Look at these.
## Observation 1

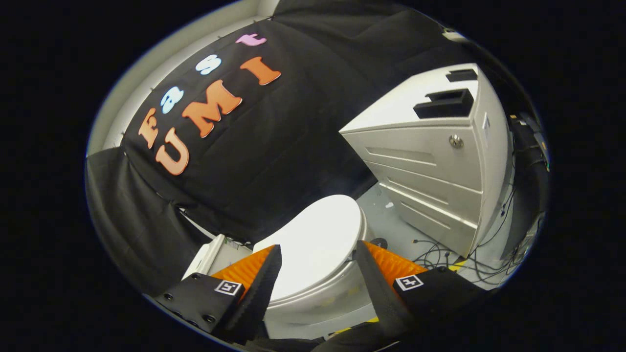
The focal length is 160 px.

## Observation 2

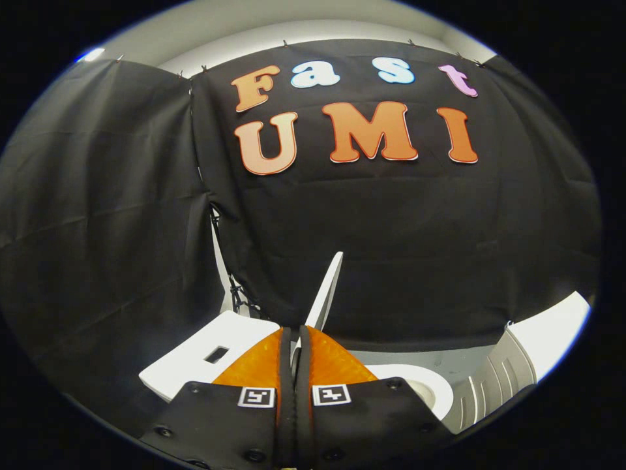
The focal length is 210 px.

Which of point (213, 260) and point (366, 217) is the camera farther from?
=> Point (213, 260)
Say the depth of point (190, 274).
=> 0.95 metres
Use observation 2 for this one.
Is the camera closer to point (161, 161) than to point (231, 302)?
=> Yes
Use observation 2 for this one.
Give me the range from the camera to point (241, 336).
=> 0.43 metres
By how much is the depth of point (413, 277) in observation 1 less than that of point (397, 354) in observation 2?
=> 1.00 metres
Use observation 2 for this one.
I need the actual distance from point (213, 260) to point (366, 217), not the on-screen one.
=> 0.89 metres
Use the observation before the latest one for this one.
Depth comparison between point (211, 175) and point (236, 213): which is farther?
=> Point (236, 213)
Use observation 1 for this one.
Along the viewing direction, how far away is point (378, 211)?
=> 0.98 metres
